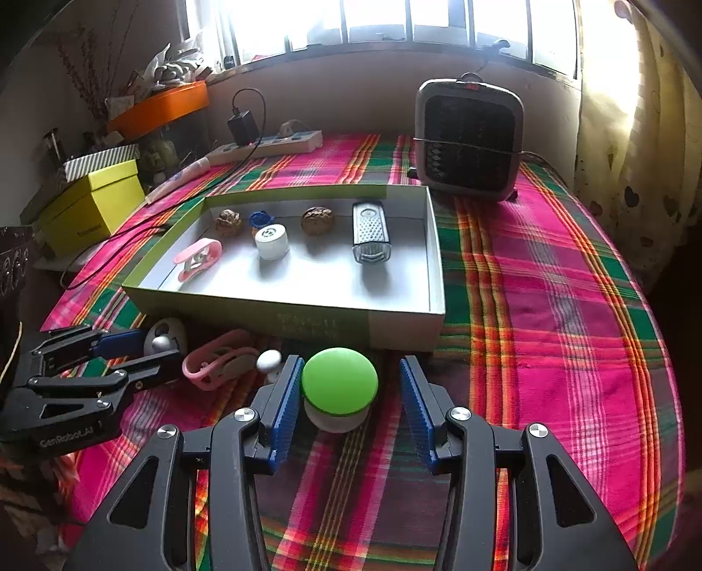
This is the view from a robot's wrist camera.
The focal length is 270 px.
Prompt: distance from pixel (117, 299) to pixel (399, 437) (millimetres)?
Response: distance from pixel (117, 299) to pixel (399, 437) is roughly 299 millimetres

Prompt: Tell me whether pixel (218, 335) is closer to the camera than the power strip. (yes/no)
Response: yes

Prompt: What distance separates the green-capped white tub from the camera (millimetres)?
Response: The camera is separated from the green-capped white tub by 110 millimetres.

Prompt: What's the depth to pixel (459, 296) (millimetres)?
Response: Pixel (459, 296) has a depth from the camera of 176 millimetres.

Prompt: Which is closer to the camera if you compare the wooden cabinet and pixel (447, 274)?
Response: I can't answer that: there isn't a wooden cabinet in the photo.

